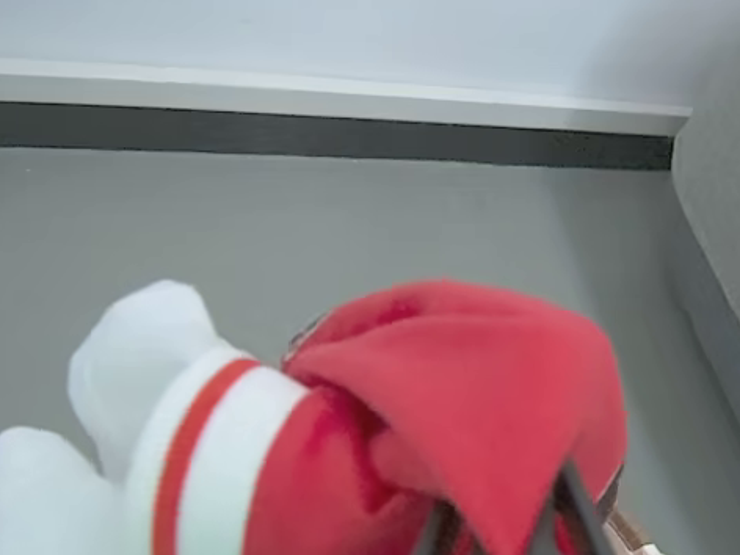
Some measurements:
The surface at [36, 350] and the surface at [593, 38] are 446 millimeters apart.
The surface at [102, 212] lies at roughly 550 millimeters from the camera.
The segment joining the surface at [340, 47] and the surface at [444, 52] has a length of 77 millimeters.
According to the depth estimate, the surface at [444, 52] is 582 millimeters from the camera.
